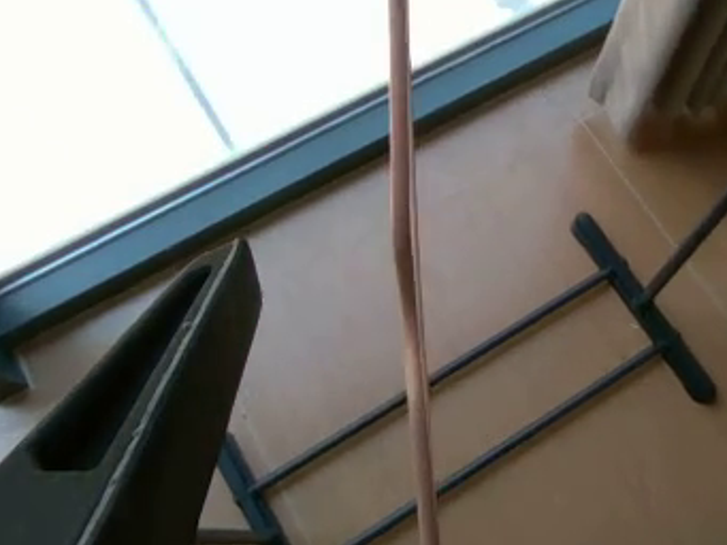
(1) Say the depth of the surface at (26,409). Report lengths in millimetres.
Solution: About 1295 mm from the camera.
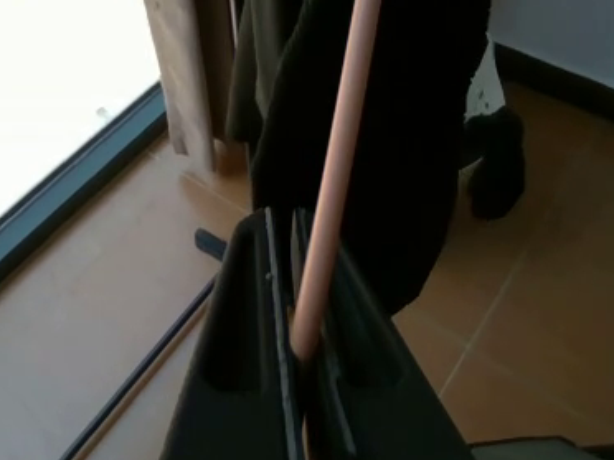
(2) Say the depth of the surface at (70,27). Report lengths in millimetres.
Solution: About 1335 mm from the camera.
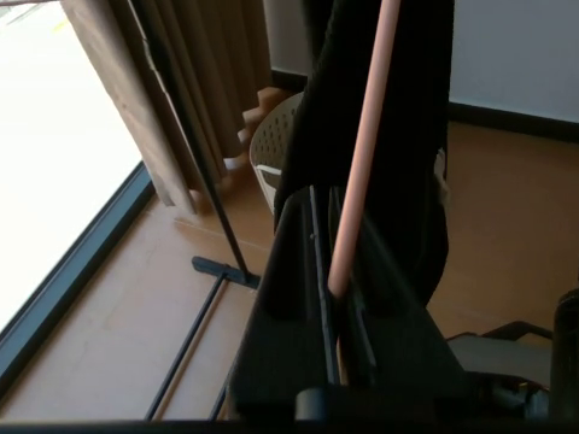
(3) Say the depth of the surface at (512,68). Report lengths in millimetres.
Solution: About 1314 mm from the camera.
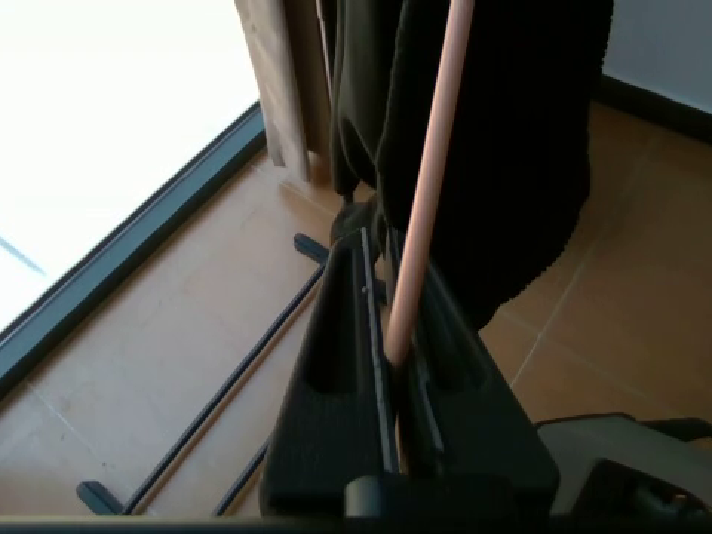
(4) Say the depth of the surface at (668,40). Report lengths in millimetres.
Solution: About 1256 mm from the camera.
